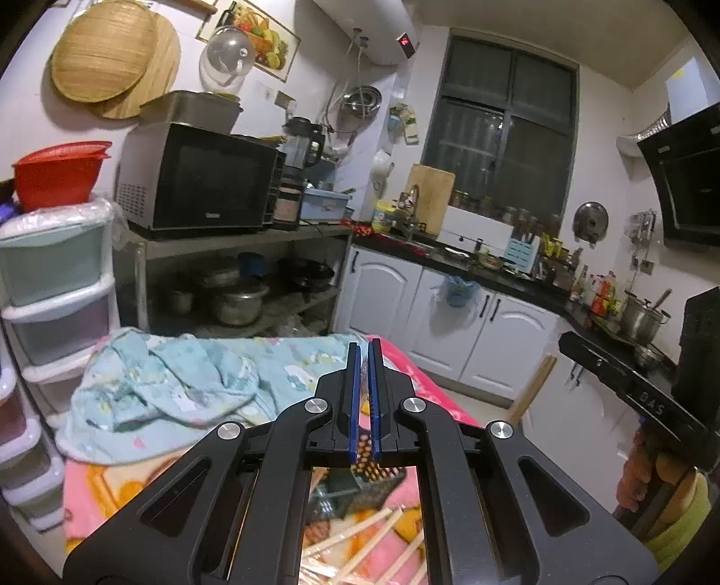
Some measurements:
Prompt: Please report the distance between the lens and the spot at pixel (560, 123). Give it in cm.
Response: 145.1 cm.

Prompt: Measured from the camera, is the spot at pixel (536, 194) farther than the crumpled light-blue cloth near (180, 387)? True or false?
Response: True.

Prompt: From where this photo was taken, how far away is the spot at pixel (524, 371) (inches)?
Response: 52.6 in.

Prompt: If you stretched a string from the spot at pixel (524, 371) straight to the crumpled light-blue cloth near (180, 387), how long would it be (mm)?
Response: 1602 mm.

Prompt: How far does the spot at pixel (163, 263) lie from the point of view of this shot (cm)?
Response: 86.1 cm.

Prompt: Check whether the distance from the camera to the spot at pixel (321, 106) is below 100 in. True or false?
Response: True.

